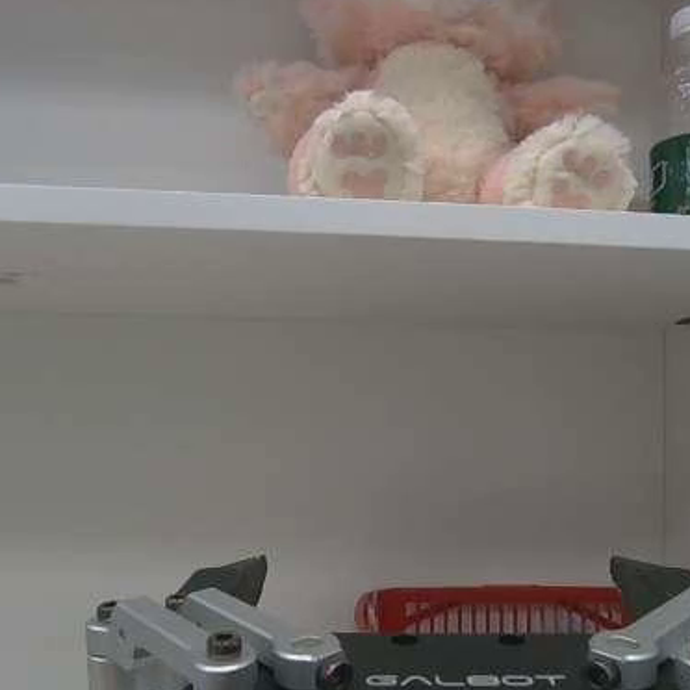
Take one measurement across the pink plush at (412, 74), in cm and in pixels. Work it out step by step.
Physical size ≈ 23.3 cm
Edge pixels: (251, 67), (605, 84)
Size in the image = √((605 - 251)² + (84 - 67)²) = 354 px
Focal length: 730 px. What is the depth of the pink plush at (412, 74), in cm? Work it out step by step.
Depth = focal length × physical size / size in the image = 730 × 23.3 / 354 = 48.0 cm
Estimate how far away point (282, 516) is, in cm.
56.8
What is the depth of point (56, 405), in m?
0.558
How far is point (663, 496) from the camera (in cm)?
59.6
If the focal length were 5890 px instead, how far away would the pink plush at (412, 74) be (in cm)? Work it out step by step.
Depth = focal length × physical size / size in the image = 5890 × 23.3 / 354 = 387.7 cm
